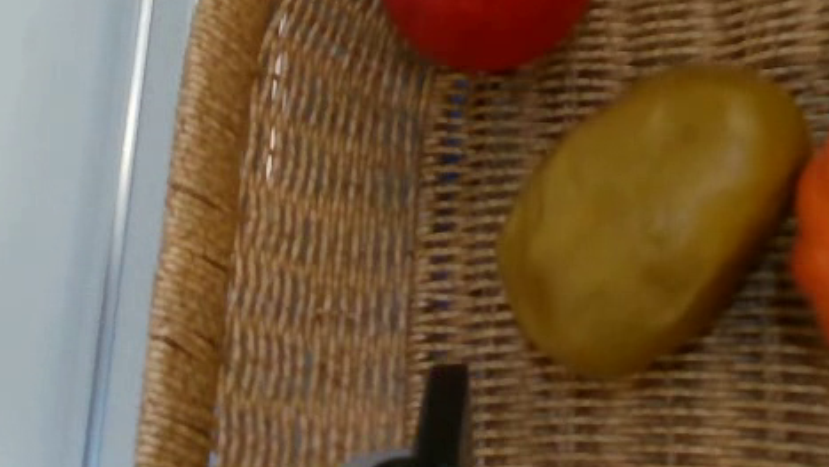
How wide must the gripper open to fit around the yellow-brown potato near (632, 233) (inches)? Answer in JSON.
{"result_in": 2.2}
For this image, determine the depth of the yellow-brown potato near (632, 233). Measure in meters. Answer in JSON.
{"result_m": 0.263}
